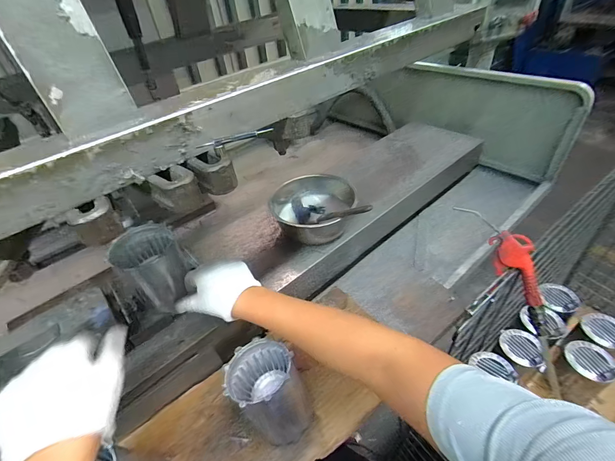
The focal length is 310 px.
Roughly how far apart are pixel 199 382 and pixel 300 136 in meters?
0.450

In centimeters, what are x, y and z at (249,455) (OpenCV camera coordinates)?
(-8.3, 32.0, 44.0)

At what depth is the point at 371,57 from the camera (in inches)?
14.18

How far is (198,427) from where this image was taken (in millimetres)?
476

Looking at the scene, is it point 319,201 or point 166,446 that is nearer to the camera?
point 166,446

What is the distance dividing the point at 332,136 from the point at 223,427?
1.116m

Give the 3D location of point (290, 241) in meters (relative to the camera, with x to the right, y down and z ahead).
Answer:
(-0.036, 0.023, 0.663)

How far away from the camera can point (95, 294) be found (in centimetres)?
51.1

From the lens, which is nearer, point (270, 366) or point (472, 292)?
point (270, 366)

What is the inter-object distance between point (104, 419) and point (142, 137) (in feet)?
0.821

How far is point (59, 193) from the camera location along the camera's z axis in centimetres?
22.8

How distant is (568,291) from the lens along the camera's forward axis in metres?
0.806

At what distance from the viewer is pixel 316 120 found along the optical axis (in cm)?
128.4

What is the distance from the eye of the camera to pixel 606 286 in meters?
1.403

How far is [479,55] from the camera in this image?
0.884 meters

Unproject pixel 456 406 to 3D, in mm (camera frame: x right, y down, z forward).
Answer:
(134, 158, 277)

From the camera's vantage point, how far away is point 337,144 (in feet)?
4.161

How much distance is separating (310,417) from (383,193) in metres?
0.537

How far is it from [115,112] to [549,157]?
926 millimetres

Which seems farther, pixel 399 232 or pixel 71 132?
pixel 399 232

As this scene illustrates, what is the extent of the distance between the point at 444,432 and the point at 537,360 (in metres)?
0.544

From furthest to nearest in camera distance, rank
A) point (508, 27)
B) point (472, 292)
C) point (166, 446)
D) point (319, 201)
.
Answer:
point (508, 27)
point (319, 201)
point (472, 292)
point (166, 446)

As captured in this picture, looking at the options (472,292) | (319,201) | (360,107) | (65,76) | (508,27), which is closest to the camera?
(65,76)
